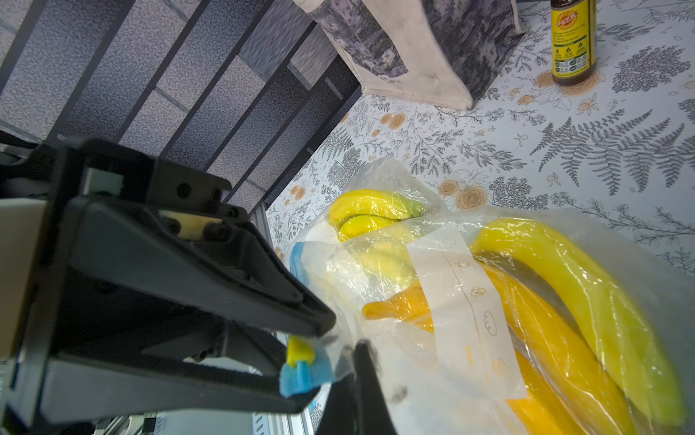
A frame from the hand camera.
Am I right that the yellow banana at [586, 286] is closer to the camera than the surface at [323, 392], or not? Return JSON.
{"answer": false}
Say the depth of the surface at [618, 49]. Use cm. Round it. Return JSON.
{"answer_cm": 31}
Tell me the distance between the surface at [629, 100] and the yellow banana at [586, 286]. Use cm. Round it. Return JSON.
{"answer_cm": 25}
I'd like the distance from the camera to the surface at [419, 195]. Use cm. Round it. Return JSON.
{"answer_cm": 36}
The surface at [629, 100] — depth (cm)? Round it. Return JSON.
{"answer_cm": 28}
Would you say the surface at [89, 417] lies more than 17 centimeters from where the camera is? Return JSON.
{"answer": false}
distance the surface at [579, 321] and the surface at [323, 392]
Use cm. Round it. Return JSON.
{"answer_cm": 21}
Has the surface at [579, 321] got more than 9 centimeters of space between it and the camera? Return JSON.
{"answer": true}
